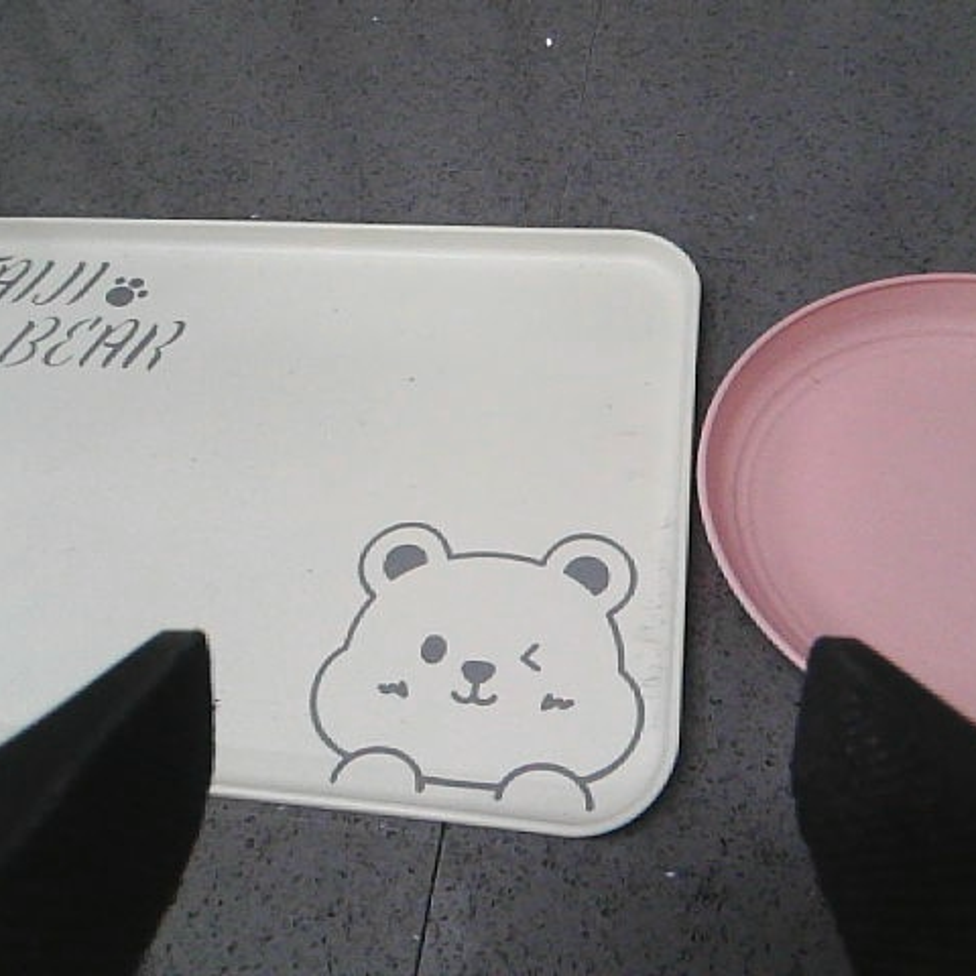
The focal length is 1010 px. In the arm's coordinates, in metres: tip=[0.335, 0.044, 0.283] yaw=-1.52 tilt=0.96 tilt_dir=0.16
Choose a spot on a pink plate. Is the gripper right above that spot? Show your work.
Pink plate: pixel (932, 456)
Going straight down, the gripper lands at: (598, 963)
Error right in the image ≈ 0.133 m
Error up in the image ≈ 0.173 m
Image right, in the arm's axes = (cos(yaw), sin(yaw)) = (cos(-1.52), sin(-1.52)) = (0.051, -0.999)
Image up, in the arm's axes = (-sin(yaw), cos(yaw)) = (0.999, 0.051)
Move = error right * image right + error up * image up = 0.133 * (0.051, -0.999) + 0.173 * (0.999, 0.051) = (0.180, -0.124) m
New position = tip + move = (0.335, 0.044) + (0.180, -0.124) = (0.515, -0.080) m
Length of the move = sqrt(0.180^2 + (-0.124)^2) = 0.219 m
Lined up (within 0.02 m)? 0.219 >= 0.02, so no
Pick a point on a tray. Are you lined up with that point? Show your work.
Tray: pixel (381, 456)
Going straight down, the gripper lands at: (598, 963)
Error right in the image ≈ -0.083 m
Error up in the image ≈ 0.187 m
Image right, in the arm's axes = (cos(yaw), sin(yaw)) = (cos(-1.52), sin(-1.52)) = (0.051, -0.999)
Image up, in the arm's axes = (-sin(yaw), cos(yaw)) = (0.999, 0.051)
Move = error right * image right + error up * image up = -0.083 * (0.051, -0.999) + 0.187 * (0.999, 0.051) = (0.183, 0.092) m
New position = tip + move = (0.335, 0.044) + (0.183, 0.092) = (0.518, 0.136) m
Length of the move = sqrt(0.183^2 + 0.092^2) = 0.205 m
Lined up (within 0.02 m)? 0.205 >= 0.02, so no
